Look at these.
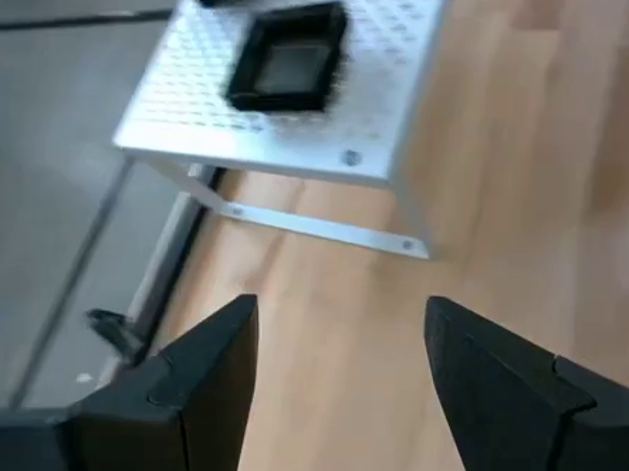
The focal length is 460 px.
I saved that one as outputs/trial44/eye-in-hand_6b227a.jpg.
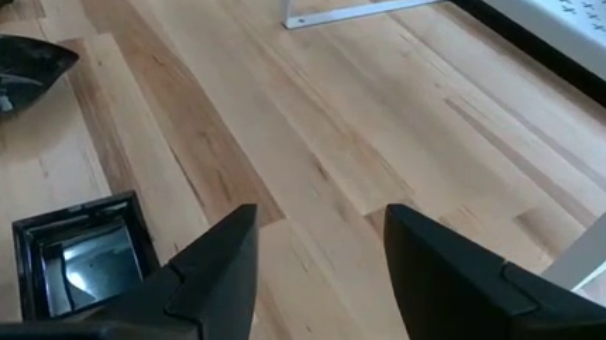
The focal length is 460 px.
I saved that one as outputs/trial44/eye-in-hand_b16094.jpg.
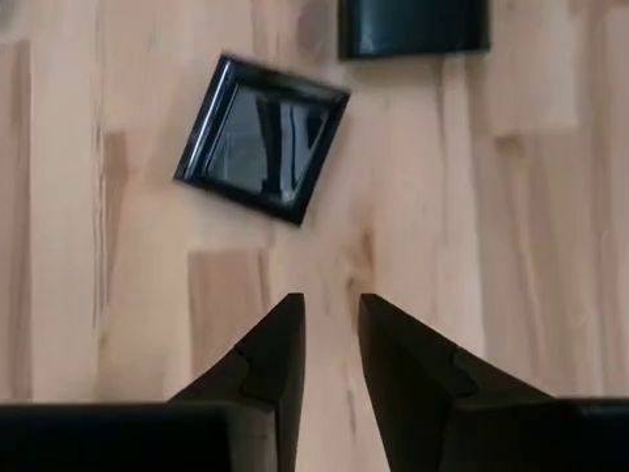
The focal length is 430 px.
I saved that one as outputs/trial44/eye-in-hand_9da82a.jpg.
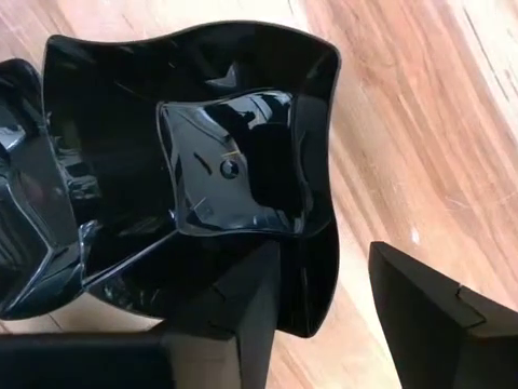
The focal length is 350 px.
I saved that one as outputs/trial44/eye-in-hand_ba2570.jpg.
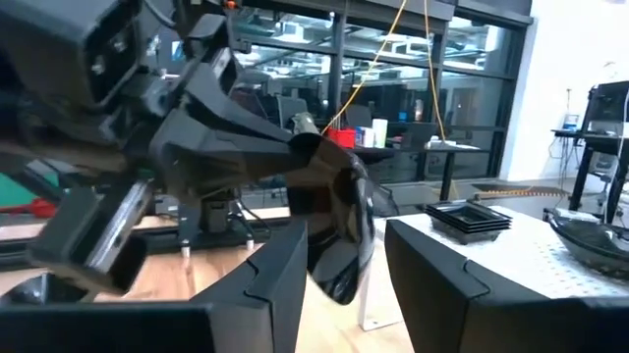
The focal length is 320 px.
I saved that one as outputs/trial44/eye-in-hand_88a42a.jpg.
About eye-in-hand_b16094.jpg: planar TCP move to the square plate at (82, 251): Left by 116 mm, then down by 80 mm.
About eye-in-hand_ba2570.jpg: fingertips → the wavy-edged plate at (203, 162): 60 mm.
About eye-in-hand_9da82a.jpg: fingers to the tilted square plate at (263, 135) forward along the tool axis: 100 mm.
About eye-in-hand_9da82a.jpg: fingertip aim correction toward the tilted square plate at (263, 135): Left by 25 mm, then up by 31 mm.
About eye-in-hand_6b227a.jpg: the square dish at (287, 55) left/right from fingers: Left by 22 mm.
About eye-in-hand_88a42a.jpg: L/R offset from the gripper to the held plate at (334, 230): Left by 3 mm.
